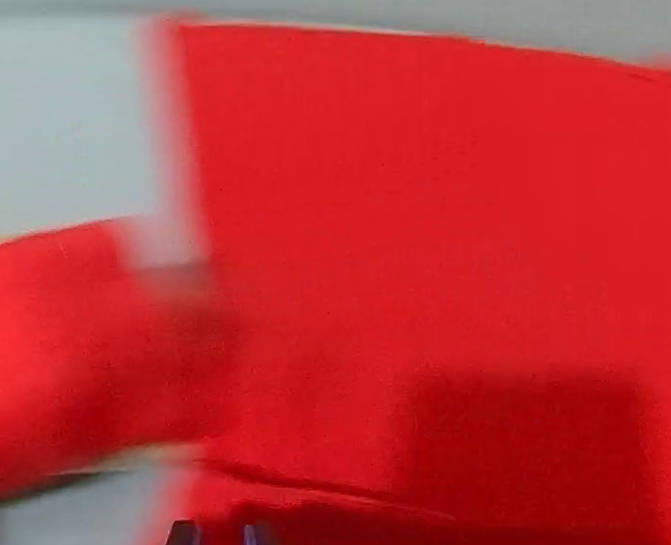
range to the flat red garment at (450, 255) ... 30.7 centimetres
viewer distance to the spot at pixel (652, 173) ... 38.7 centimetres
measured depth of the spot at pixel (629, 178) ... 37.9 centimetres
